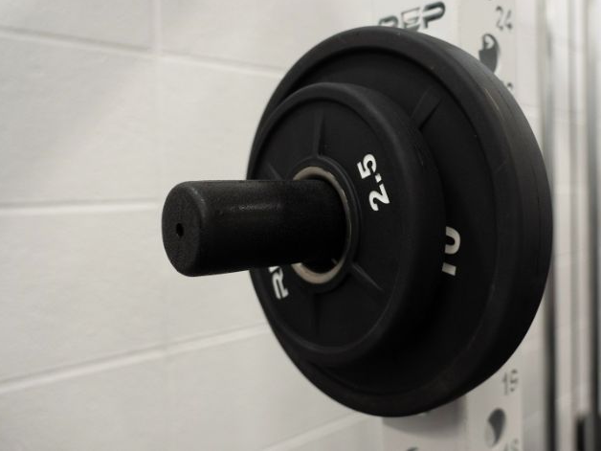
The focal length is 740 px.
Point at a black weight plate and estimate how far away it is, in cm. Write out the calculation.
Location: (472, 216)
Opposite edges: (434, 38), (457, 394)
Apparent size = sqrt((457 - 434)^2 + (394 - 38)^2) = 357 px
Real size: about 21.3 cm
Depth = focal length * real size / apparent size = 740 * 21.3 / 357 = 44.2 cm
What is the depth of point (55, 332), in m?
0.66
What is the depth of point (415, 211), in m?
0.43
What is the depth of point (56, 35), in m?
0.65
